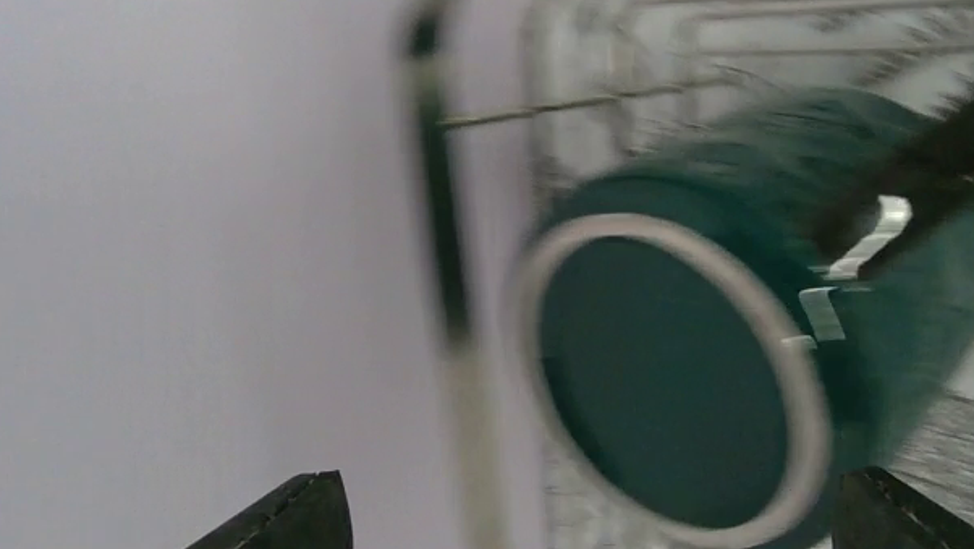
The green mug, left or right of the fingertips, and how much? Tell me briefly.
Answer: For the green mug: 2.7 centimetres right.
What's the along-axis gap between the gripper tips and the green mug? Answer in a sentence.
Answer: It's 2.8 centimetres.
